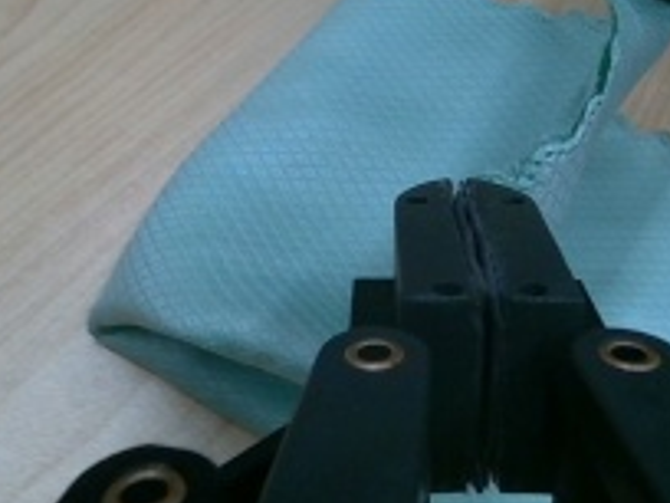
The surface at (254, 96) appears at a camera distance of 18.3 centimetres.
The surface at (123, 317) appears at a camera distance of 15.4 centimetres.
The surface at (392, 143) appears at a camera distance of 17.5 centimetres.
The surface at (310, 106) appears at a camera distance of 17.6 centimetres.
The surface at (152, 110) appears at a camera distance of 18.9 centimetres.
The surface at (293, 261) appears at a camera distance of 15.1 centimetres.
